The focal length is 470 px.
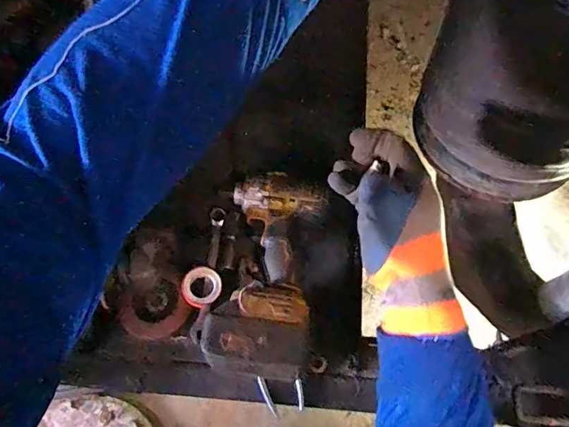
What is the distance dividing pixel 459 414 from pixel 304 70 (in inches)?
18.02

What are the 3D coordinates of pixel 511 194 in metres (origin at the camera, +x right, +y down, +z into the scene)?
(0.280, -0.024, 0.585)

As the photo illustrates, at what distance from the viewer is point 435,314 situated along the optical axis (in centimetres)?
35.2

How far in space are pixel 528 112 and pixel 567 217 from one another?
0.67 m

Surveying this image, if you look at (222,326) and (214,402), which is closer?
(222,326)

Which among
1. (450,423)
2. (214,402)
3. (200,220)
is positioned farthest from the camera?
(214,402)

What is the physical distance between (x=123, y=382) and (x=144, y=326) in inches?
2.58

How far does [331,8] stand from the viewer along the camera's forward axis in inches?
23.97

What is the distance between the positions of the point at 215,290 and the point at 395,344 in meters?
0.26

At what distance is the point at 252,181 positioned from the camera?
1.937 feet

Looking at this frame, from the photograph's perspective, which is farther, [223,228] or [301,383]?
[223,228]

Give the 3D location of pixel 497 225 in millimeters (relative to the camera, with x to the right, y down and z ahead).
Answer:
(291, 16, 649)

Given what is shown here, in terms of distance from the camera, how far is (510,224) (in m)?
0.64

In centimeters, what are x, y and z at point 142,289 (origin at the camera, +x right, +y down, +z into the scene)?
(-17.1, 9.1, 56.2)

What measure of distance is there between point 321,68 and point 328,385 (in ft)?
1.34

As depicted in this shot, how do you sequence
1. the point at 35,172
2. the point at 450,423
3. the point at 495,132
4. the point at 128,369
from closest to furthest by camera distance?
the point at 35,172 → the point at 450,423 → the point at 495,132 → the point at 128,369

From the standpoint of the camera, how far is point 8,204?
21.7 centimetres

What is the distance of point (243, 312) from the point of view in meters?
0.51

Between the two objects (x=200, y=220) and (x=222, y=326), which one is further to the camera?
(x=200, y=220)

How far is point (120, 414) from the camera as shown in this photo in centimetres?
83.1

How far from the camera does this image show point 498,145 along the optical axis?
504 mm

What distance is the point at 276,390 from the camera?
21.39 inches

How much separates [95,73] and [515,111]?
0.41m
